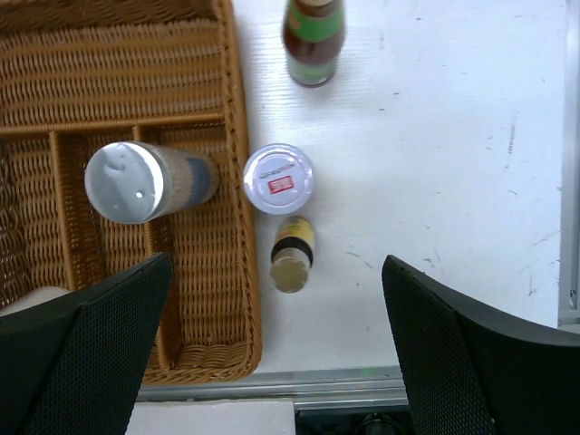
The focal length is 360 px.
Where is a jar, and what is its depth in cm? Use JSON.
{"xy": [278, 178], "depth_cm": 30.2}
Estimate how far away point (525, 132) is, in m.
0.375
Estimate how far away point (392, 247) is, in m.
0.402
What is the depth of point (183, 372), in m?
0.373
